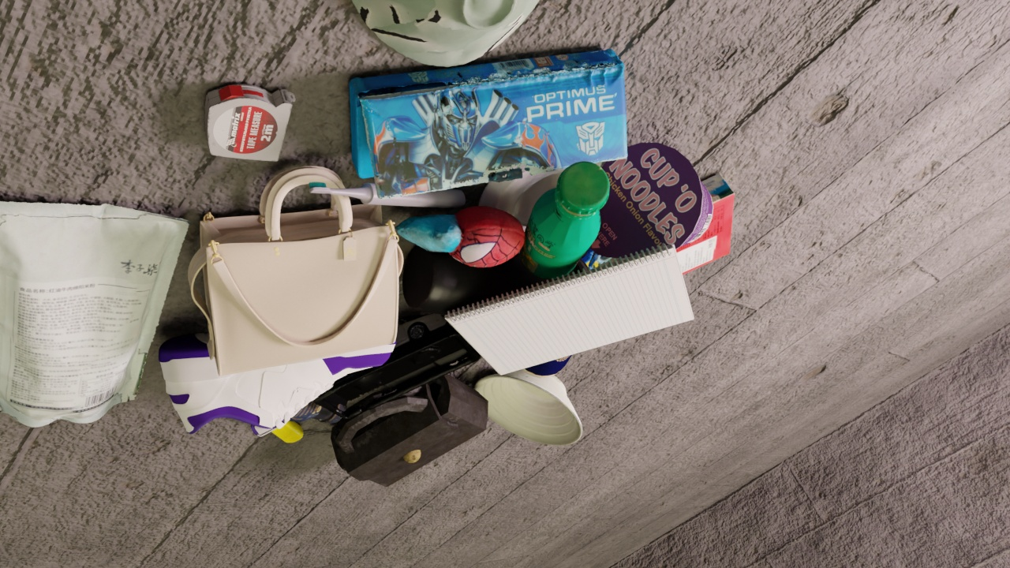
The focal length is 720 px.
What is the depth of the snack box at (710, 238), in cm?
94.1
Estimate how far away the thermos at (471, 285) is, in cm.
83.0
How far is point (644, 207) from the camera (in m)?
0.743
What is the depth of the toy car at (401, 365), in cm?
88.2
